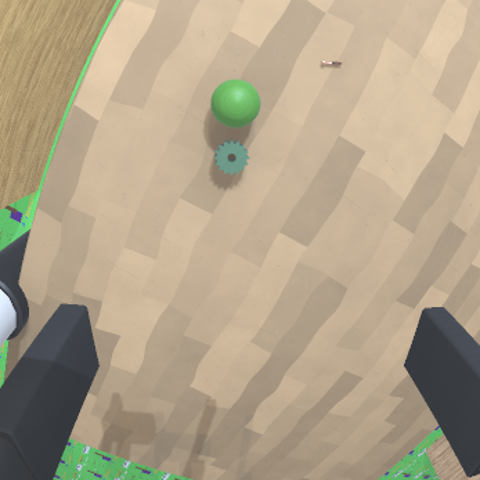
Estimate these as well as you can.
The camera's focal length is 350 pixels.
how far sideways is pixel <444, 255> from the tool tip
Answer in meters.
0.236 meters right
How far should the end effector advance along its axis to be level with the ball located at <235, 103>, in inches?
~7.8 inches
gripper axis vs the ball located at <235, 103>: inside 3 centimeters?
No
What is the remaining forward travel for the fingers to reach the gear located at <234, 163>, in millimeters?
~219 millimeters
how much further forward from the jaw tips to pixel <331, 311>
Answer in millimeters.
~240 millimeters
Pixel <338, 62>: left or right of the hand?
Right
